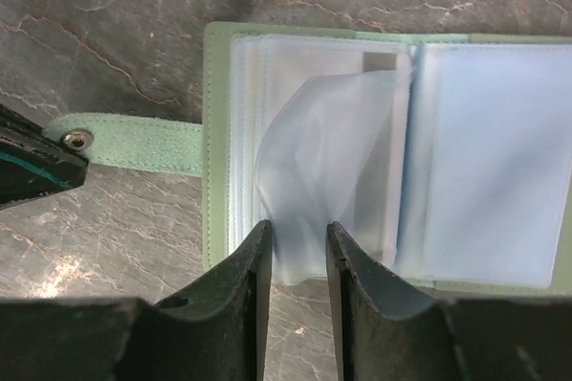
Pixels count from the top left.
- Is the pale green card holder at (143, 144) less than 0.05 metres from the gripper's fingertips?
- no
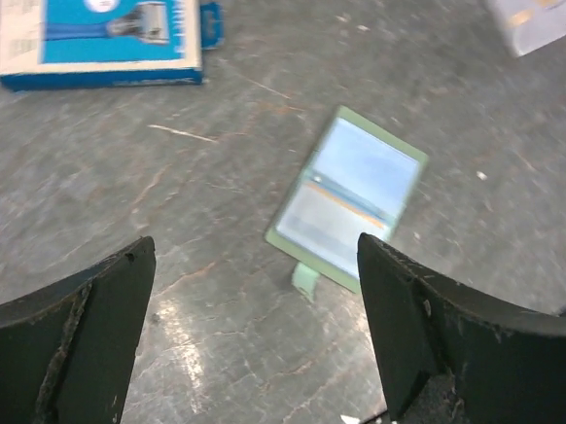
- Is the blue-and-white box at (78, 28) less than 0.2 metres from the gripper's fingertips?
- no
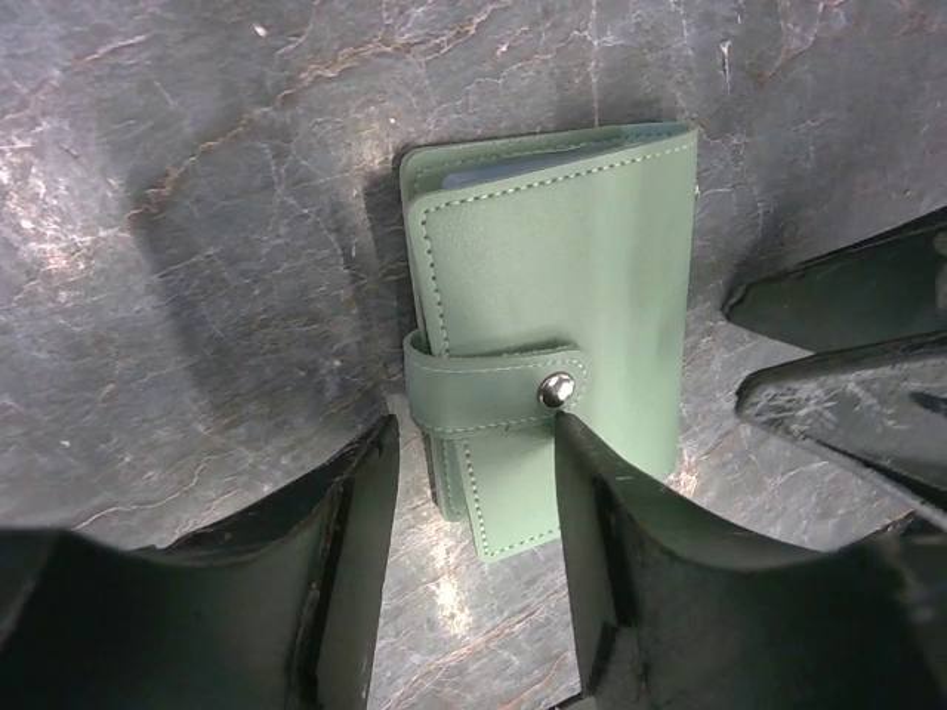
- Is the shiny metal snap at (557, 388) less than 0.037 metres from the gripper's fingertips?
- yes
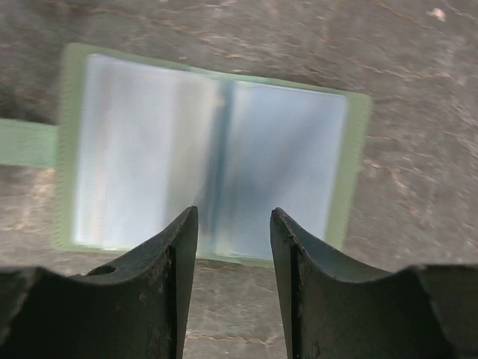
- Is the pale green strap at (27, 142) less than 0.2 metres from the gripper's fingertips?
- yes
